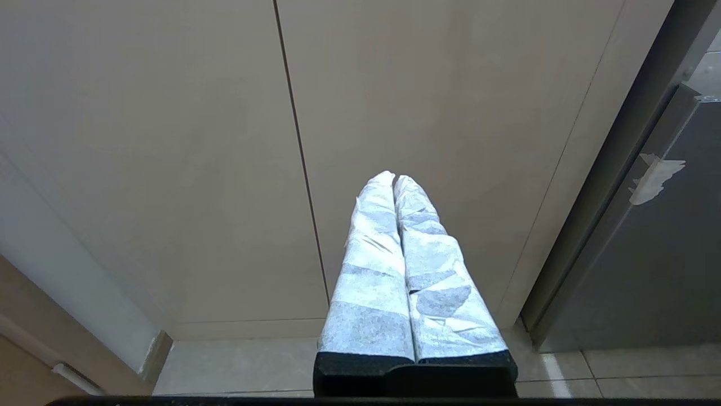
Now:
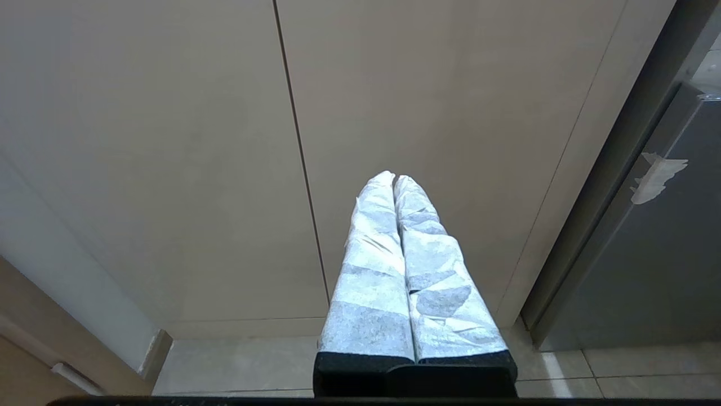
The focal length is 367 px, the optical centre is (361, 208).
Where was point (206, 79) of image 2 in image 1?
[206, 81]
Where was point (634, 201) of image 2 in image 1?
[632, 201]
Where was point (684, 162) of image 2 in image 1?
[681, 163]
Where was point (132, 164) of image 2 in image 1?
[132, 166]
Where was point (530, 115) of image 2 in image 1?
[528, 116]
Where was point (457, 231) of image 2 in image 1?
[457, 231]
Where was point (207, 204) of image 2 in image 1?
[207, 205]
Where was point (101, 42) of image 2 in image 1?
[102, 44]
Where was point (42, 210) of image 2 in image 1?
[43, 211]
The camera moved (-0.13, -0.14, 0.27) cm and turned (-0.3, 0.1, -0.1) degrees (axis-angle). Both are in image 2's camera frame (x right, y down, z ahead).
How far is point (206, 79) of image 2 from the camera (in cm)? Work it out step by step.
In image 1: (206, 81)
Lens distortion: small
With the camera's turn undone = (206, 81) rotated by (0.3, -0.1, 0.1) degrees = (205, 78)
Parallax in x = 205 - 206 = -1 px, too small to triangulate
Depth ≈ 53.7 cm
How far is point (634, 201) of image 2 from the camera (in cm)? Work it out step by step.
In image 1: (632, 201)
Lens distortion: small
With the camera's turn undone = (632, 201) rotated by (0.3, -0.1, 0.1) degrees = (631, 200)
Parallax in x = 631 - 634 = -3 px, too small to triangulate
Depth ≈ 64.1 cm
